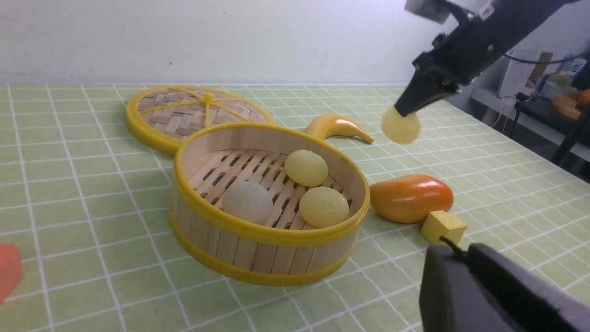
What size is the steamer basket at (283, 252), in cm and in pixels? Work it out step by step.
Actual size ≈ 19.5 cm
Edge pixels: (171, 189), (362, 221)
Apparent size = sqrt((362 - 171)^2 + (221 - 189)^2) = 194 px
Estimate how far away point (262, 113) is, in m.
0.663
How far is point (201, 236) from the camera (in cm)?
39.5
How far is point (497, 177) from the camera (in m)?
0.747
